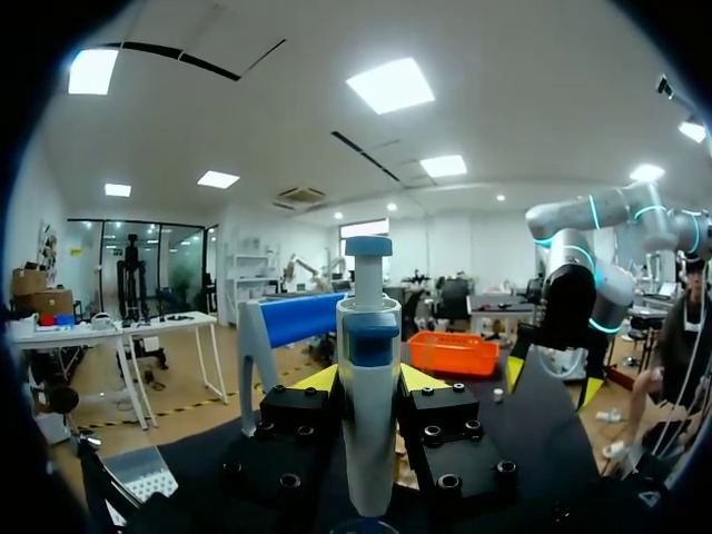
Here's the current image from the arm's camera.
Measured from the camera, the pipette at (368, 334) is 8 cm away.
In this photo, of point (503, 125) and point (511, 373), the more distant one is point (503, 125).
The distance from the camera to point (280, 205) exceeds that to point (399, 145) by 207 cm.
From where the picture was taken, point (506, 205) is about 436 cm away.
